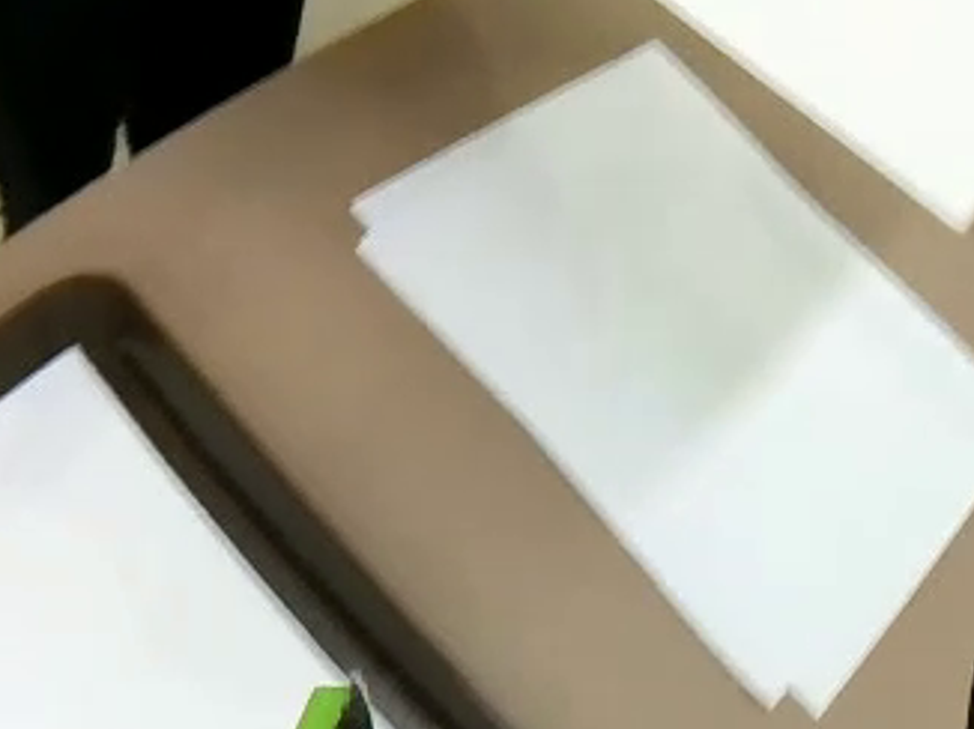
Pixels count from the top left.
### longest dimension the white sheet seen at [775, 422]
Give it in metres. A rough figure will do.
It's about 0.31 m long.

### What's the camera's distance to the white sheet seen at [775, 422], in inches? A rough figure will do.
It's 20 in away.

